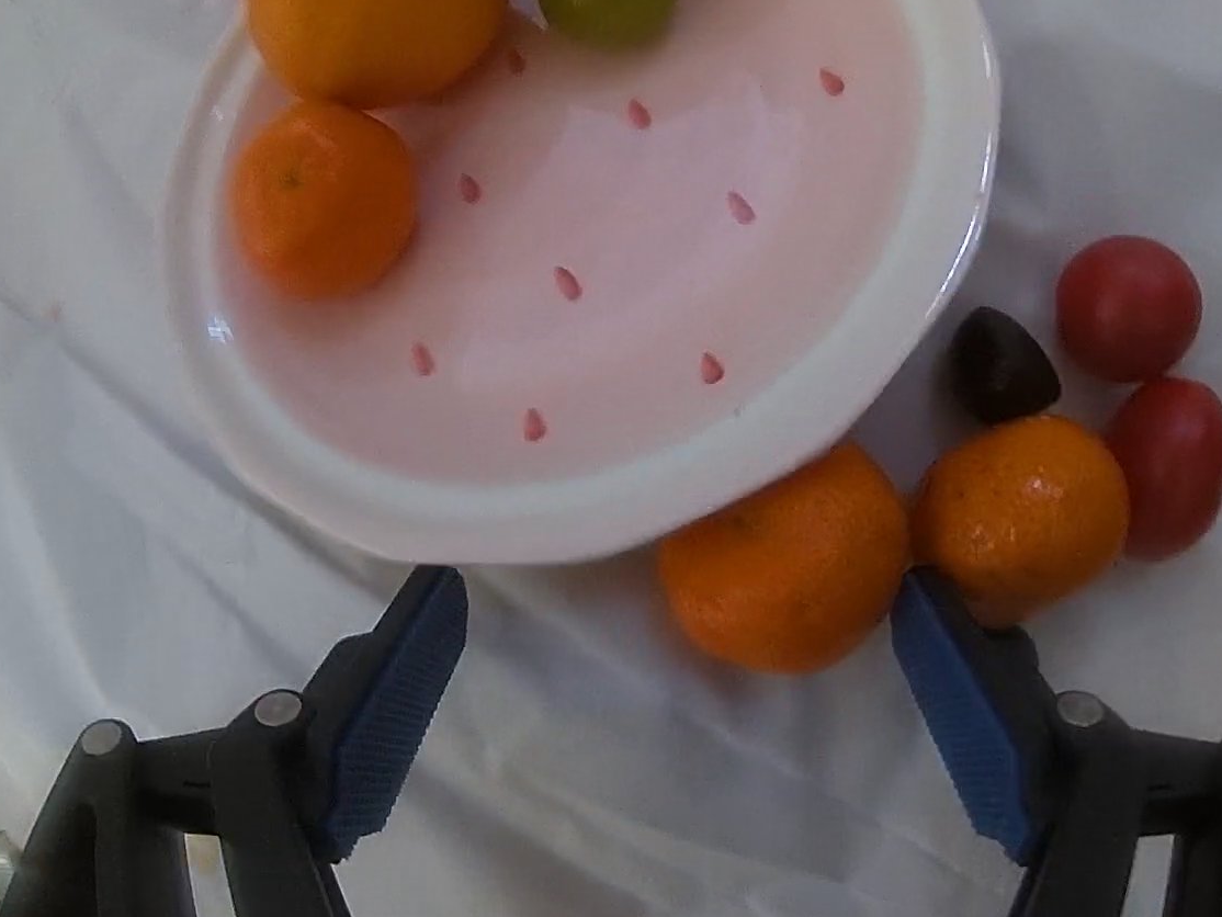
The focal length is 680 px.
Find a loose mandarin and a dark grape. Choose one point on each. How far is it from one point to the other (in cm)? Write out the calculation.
Loose mandarin: pixel (783, 558), depth ≈ 10.5 cm
Dark grape: pixel (1003, 366), depth ≈ 12.0 cm
Gap across the image ≈ 5.6 cm
Depth gap = 12.0 − 10.5 = 1.5 cm
Straight-line distance = √(gap across the image² + depth gap²) = √(5.6² + 1.5²) = 5.8 cm
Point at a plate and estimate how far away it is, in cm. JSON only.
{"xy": [948, 21], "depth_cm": 11.5}
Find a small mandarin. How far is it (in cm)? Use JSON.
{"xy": [323, 202], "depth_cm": 11.7}
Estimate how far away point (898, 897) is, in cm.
11.3
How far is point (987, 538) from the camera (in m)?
0.103
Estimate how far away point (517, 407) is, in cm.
13.6
